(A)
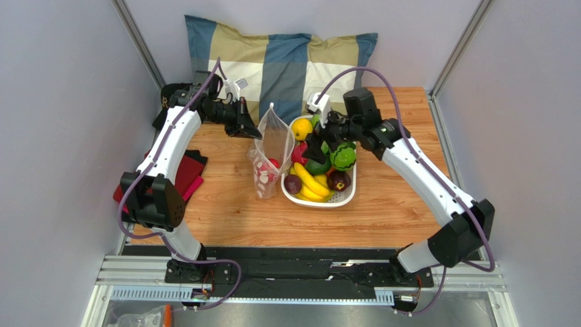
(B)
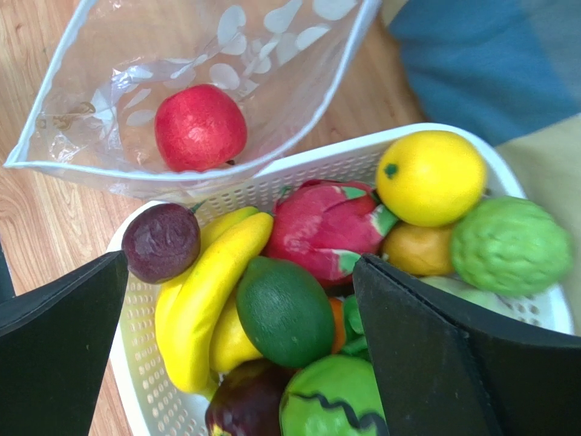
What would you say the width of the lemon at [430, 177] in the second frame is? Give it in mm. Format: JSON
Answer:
{"estimate_mm": 78}
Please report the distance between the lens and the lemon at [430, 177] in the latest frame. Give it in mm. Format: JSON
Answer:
{"estimate_mm": 290}
